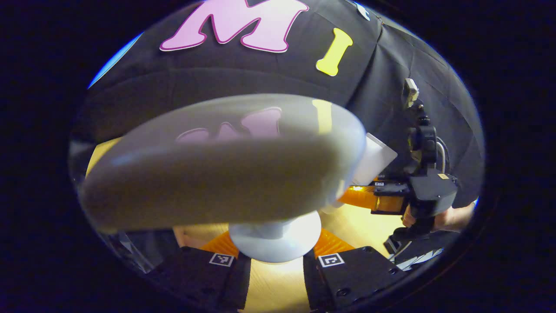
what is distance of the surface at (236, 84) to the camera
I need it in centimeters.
35.5 centimeters.
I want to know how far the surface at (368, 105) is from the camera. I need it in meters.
0.660 meters.
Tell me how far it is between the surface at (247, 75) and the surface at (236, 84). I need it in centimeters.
4.6 centimeters.
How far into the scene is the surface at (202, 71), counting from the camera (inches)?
10.3 inches.
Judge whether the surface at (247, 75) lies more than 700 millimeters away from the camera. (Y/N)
N.
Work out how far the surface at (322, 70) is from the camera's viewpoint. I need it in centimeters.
42.7 centimeters.
